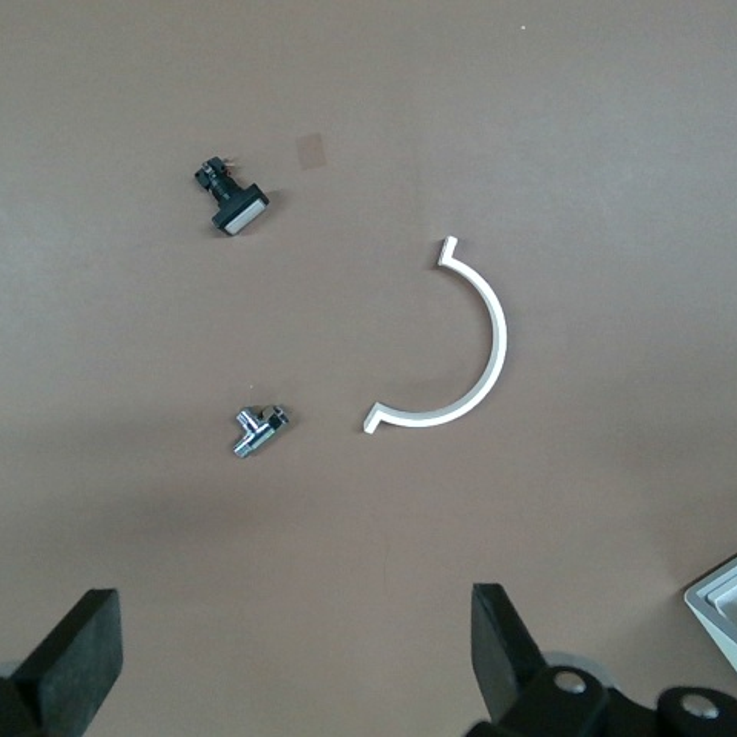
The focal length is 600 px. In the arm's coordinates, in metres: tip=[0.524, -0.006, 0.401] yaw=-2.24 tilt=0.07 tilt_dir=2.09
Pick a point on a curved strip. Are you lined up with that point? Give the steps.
Curved strip: pixel (381, 413)
Going straight down, the gripper lands at: (337, 374)
Error right in the image ≈ 0.041 m
Error up in the image ≈ -0.037 m
Image right, in the arm's axes = (cos(yaw), sin(yaw)) = (cos(-2.24), sin(-2.24)) = (-0.620, -0.784)
Image up, in the arm's axes = (-sin(yaw), cos(yaw)) = (0.784, -0.620)
Move = error right × image right + error up × image up = 0.041 × (-0.620, -0.784) + (-0.037) × (0.784, -0.620) = (-0.054, -0.009) m
New position = tip + move = (0.524, -0.006) + (-0.054, -0.009) = (0.470, -0.015) m
Distance to move = √((-0.054)² + (-0.009)²) = 0.055 m
Lined up (within 0.02 m)? 0.055 ≥ 0.02, so no
